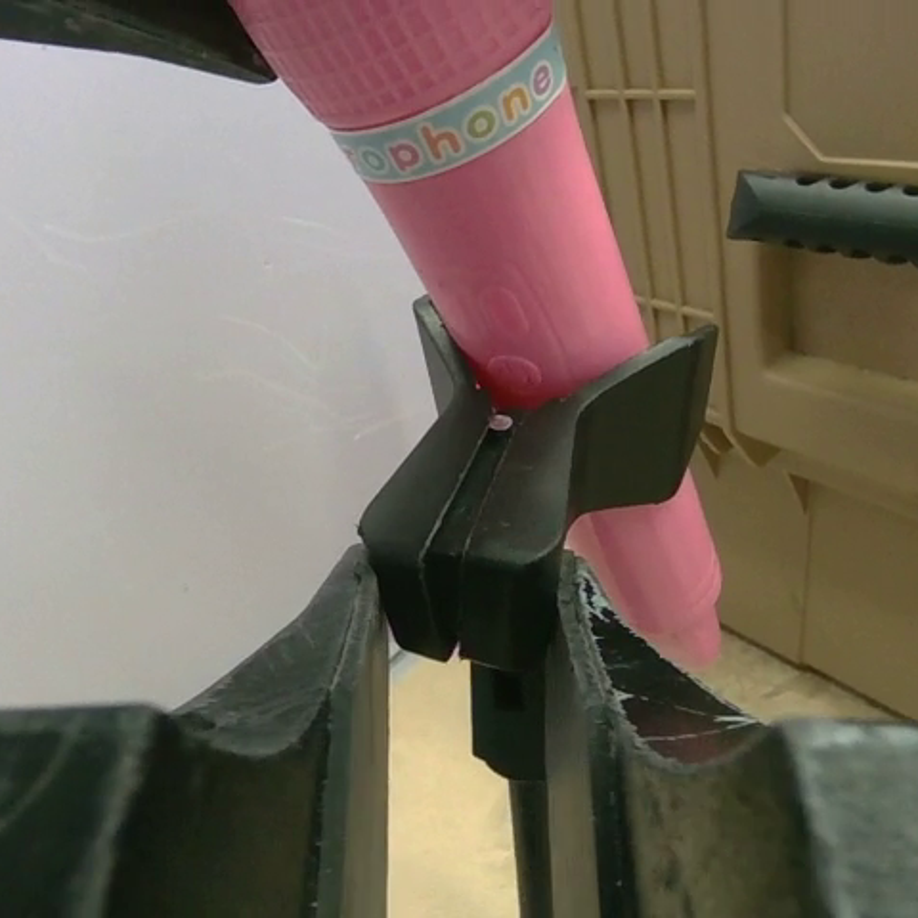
Query: How far from the tips of my gripper is the matte black stand clip at (549, 450)?
Result: 1.4 inches
